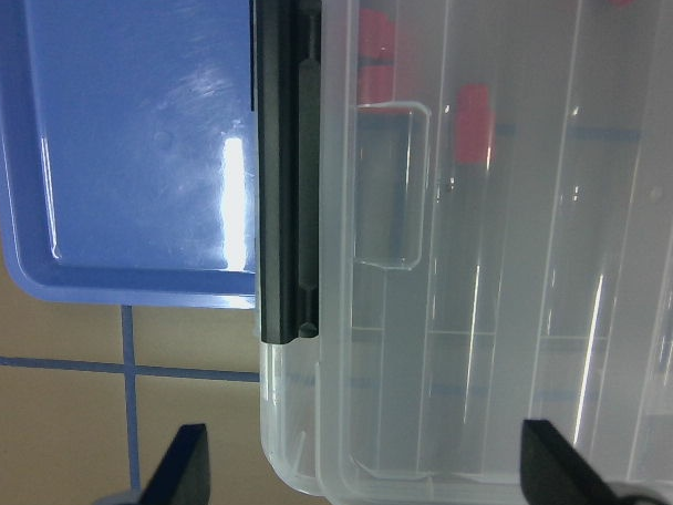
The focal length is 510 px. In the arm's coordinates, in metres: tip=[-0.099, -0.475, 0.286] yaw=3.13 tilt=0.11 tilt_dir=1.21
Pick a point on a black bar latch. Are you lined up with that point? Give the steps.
Black bar latch: pixel (286, 19)
Going straight down, the gripper lands at: (350, 244)
Error right in the picture ≈ -0.030 m
Error up in the picture ≈ 0.144 m
Picture right, in the arm's axes = (cos(yaw), sin(yaw)) = (cos(3.13), sin(3.13)) = (-1.000, 0.012)
Picture up, in the arm's axes = (-sin(yaw), cos(yaw)) = (-0.012, -1.000)
Move = error right × picture right + error up × picture up = -0.030 × (-1.000, 0.012) + 0.144 × (-0.012, -1.000) = (0.028, -0.144) m
Target = tip + move = (-0.099, -0.475) + (0.028, -0.144) = (-0.071, -0.619) m
Length of the move = √(0.028² + (-0.144)²) = 0.147 m
Lined up (within 0.02 m)? 0.147 ≥ 0.02, so no
